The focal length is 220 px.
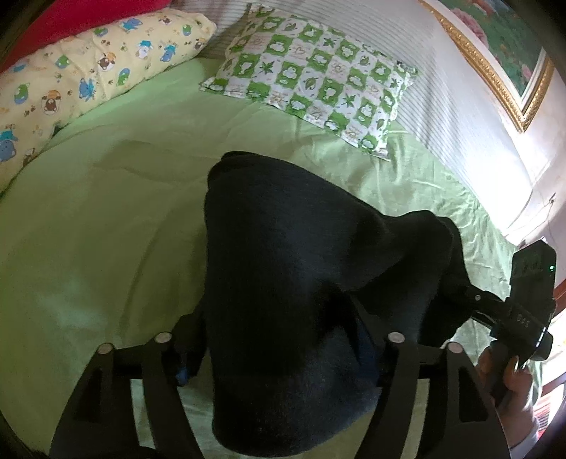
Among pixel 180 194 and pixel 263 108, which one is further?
pixel 263 108

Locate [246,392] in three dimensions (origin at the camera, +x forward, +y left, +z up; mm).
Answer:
(66, 12, -58)

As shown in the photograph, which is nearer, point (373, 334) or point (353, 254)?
point (373, 334)

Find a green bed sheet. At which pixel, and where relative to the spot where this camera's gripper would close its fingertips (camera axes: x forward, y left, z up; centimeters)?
(106, 212), offset (0.3, 13.7, 5.5)

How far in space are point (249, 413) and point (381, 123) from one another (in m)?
0.42

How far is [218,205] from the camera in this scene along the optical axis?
0.10 m

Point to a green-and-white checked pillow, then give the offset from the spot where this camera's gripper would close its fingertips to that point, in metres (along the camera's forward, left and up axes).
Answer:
(315, 78), offset (0.149, -0.059, 0.291)

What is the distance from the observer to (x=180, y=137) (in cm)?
20.7

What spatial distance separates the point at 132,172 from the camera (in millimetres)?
161

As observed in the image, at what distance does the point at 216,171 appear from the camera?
11.6cm

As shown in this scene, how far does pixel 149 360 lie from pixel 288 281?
0.210ft

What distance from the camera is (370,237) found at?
0.433 ft

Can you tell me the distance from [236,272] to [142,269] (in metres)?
0.09

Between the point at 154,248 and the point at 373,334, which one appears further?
the point at 154,248

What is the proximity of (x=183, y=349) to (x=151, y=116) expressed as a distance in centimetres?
27.2

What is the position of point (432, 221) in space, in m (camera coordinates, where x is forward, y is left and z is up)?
(0.157, -0.134, 0.014)

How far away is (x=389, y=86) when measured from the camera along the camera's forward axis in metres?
0.29

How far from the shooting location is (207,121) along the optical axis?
9.49 inches

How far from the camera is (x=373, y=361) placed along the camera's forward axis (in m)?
0.07

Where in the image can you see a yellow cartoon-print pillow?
[88,67]
